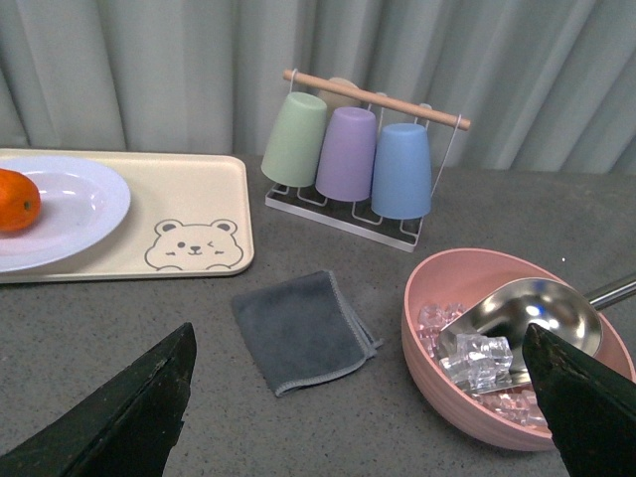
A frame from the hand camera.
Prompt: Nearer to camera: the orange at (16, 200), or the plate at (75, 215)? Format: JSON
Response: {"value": "orange"}

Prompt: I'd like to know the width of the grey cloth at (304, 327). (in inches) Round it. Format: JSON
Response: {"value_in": 5}

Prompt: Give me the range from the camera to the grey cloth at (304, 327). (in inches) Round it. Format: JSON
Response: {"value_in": 17}

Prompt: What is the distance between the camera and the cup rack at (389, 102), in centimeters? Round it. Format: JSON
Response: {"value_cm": 52}

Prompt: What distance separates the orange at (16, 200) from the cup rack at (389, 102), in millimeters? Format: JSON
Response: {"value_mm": 461}

